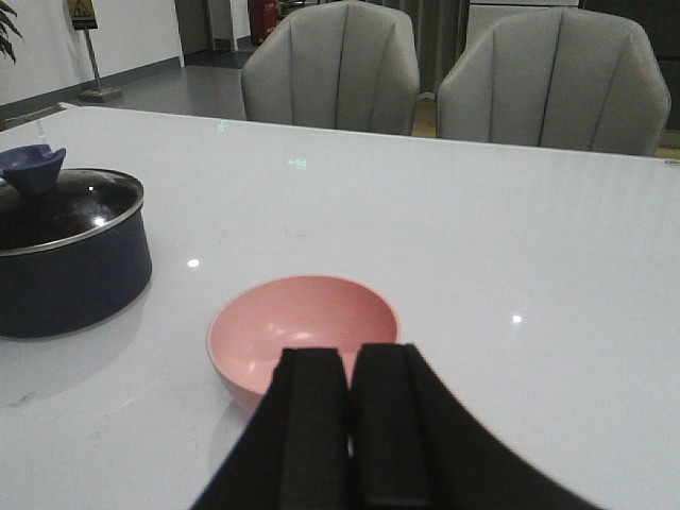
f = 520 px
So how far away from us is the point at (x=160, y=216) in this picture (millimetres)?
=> Approximately 658 millimetres.
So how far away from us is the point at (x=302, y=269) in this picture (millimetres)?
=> Approximately 546 millimetres.
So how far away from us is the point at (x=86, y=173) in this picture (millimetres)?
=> Approximately 525 millimetres.
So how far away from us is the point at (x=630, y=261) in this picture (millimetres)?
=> Approximately 552 millimetres.
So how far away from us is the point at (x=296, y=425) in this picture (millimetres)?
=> Approximately 89 millimetres.
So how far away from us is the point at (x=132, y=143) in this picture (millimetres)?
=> Approximately 902 millimetres.
